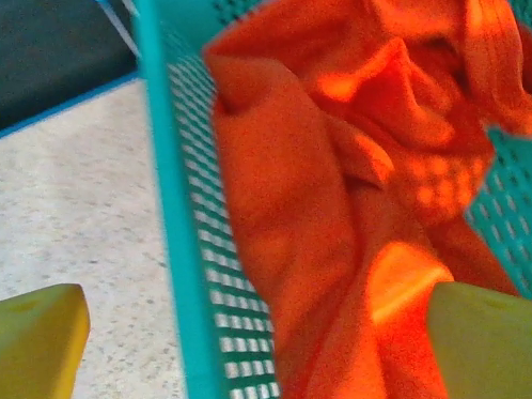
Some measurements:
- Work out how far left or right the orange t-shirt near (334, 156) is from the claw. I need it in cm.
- right: 4.0 cm
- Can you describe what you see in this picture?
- A crumpled orange-red cloth lies in a teal basket with holes in its sides, on a pale speckled surface, with my two yellowish-green gripper fingers at the lower corners.
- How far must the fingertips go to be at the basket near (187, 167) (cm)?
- about 13.7 cm
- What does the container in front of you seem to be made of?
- Teal plastic
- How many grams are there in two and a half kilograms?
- There are 2,500 grams in two and a half kilograms.
